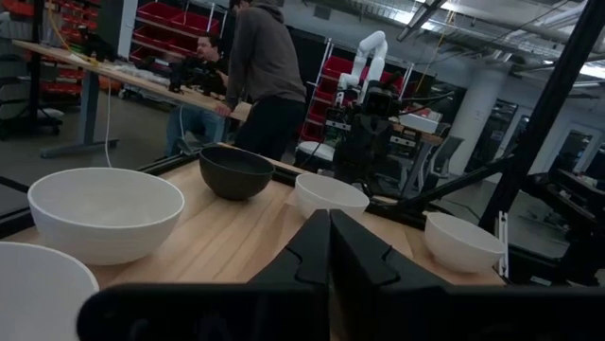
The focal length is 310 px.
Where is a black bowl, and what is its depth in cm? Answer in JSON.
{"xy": [230, 185], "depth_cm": 57.0}
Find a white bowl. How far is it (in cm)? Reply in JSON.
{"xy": [106, 209], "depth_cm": 39.3}
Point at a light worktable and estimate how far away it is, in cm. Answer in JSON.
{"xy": [190, 98], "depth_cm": 238.0}
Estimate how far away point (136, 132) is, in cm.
392.5
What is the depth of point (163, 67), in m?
2.595
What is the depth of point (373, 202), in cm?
80.8
